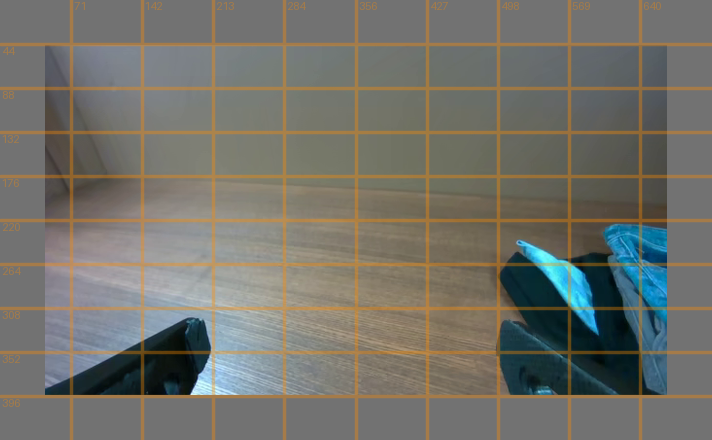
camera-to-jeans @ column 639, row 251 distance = 35.1 centimeters.
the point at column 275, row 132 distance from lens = 66.7 centimeters.
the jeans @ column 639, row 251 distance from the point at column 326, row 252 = 38.1 centimeters.
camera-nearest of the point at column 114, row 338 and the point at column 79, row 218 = The point at column 114, row 338.
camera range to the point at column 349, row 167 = 65.2 centimeters.
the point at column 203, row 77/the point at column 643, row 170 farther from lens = The point at column 203, row 77.
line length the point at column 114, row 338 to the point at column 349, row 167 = 46.6 centimeters.
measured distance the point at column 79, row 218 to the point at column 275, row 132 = 45.2 centimeters.
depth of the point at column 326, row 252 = 47.0 centimeters.
